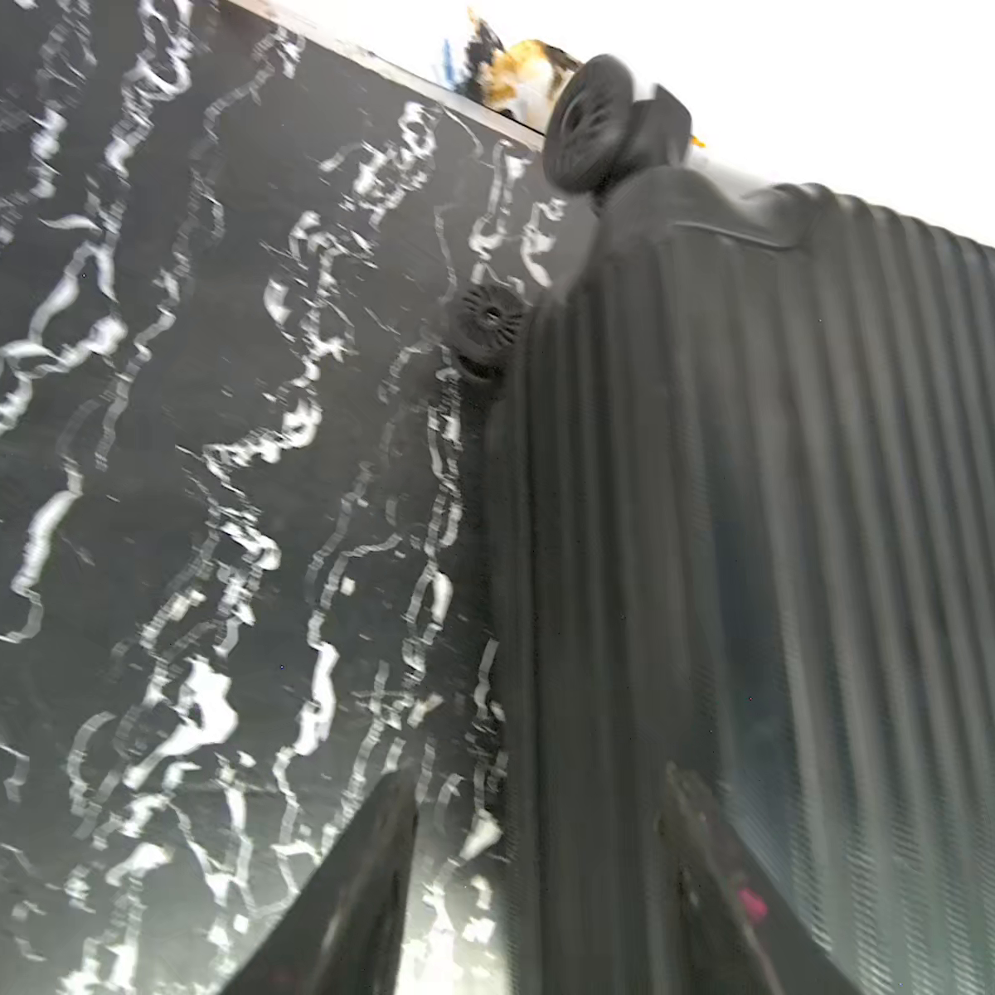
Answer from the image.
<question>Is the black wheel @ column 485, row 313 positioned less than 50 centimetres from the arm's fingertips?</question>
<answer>Yes</answer>
